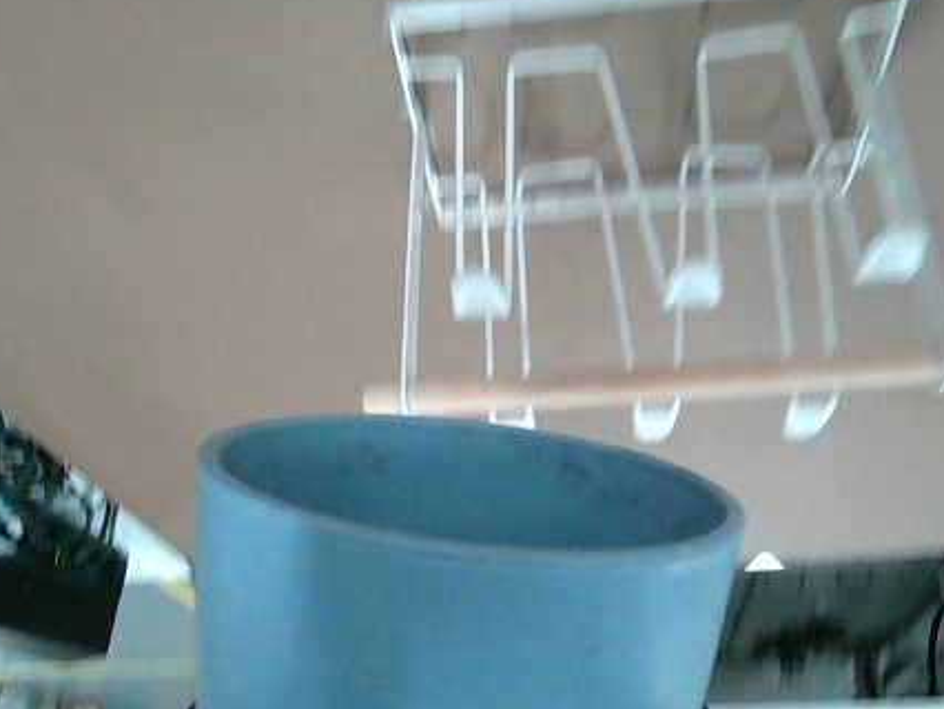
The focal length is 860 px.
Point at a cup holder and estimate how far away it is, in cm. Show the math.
Pixel: (674, 204)
Endpoints: (406, 239), (917, 178)
Apparent size = √((917 - 406)² + (239 - 178)²) = 515 px
Real size ≈ 29.2 cm
Depth = focal length · real size / apparent size = 860 · 29.2 / 515 = 48.8 cm
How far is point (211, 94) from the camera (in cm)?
42.8
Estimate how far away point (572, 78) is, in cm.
41.9
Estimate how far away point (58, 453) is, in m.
0.760
